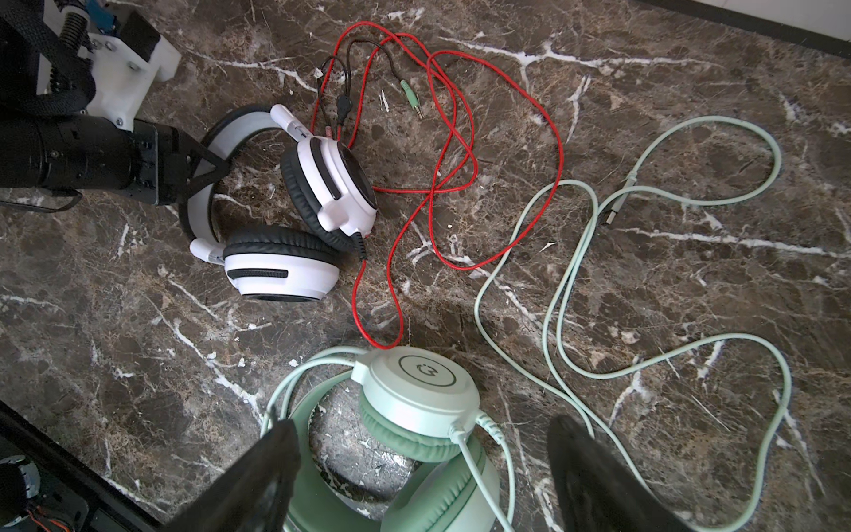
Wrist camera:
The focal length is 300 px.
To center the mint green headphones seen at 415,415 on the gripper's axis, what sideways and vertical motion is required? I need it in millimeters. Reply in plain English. The alignment correction needed for the mint green headphones seen at 415,415 in the gripper frame is 5 mm left and 97 mm down.
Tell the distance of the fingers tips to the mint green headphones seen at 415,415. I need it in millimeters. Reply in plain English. Right now, the mint green headphones seen at 415,415 are 127 mm from the gripper tips.
